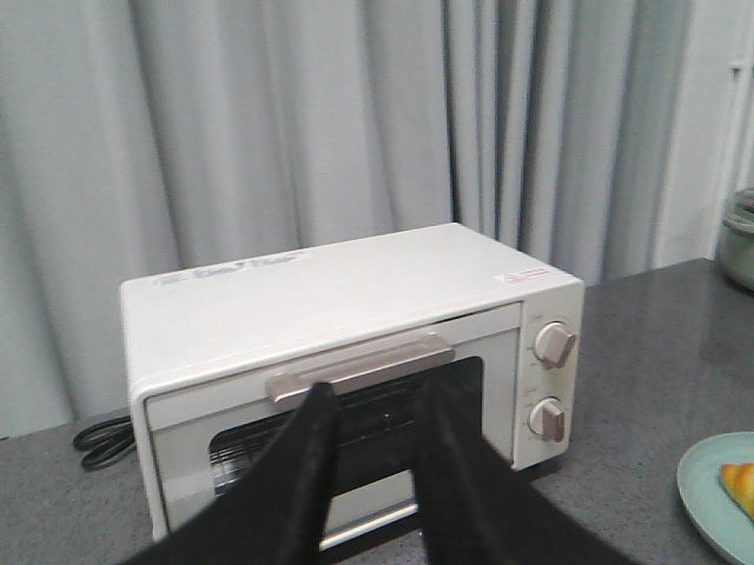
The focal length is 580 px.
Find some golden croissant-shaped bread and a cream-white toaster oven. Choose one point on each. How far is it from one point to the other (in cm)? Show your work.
Golden croissant-shaped bread: at (736, 476), depth: about 50.8 cm
Cream-white toaster oven: at (229, 340), depth: about 41.5 cm
Difference across the image: about 44.0 cm
Depth difference = 50.8 - 41.5 = 9.3 cm
Total distance = sqrt(difference across the image^2 + depth difference^2) = sqrt(44.0^2 + 9.3^2) = 45.0 cm
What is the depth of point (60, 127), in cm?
61.0
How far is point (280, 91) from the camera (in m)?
0.723
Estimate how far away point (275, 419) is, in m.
0.411
